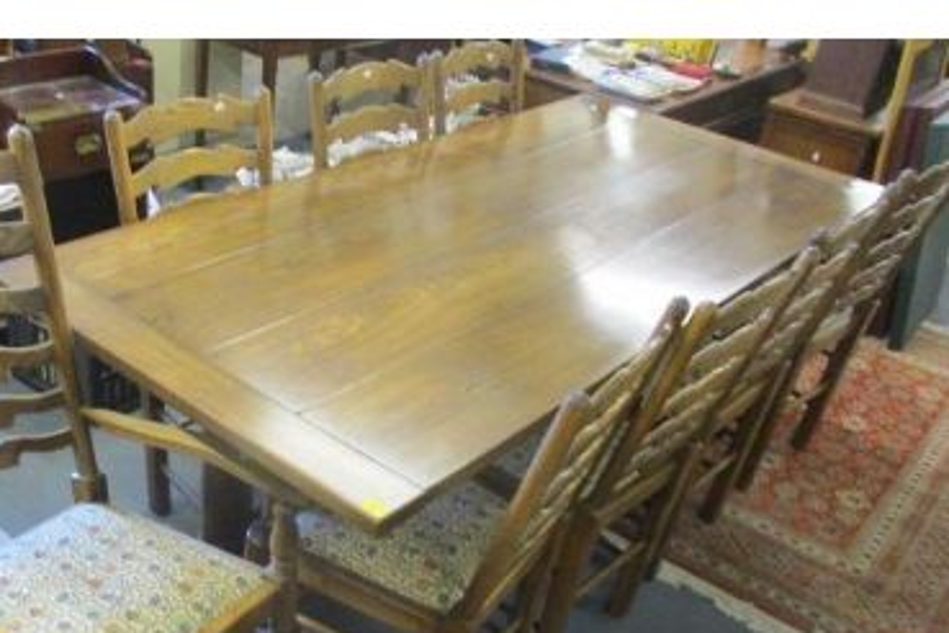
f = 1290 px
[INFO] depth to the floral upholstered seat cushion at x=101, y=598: 2.009 m
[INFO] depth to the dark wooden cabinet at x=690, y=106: 3.866 m
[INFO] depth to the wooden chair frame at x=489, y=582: 2.068 m
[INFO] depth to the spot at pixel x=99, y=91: 3.278 m
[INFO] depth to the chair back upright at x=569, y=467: 1.982 m
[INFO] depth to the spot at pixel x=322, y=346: 2.167 m
